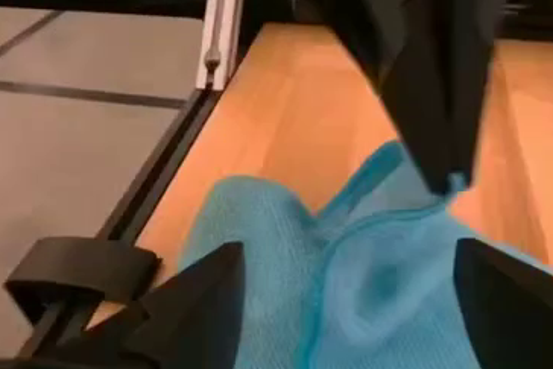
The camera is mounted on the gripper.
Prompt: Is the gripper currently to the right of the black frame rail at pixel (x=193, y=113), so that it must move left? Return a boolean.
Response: true

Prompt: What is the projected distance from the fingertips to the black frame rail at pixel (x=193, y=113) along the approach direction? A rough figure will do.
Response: about 208 mm

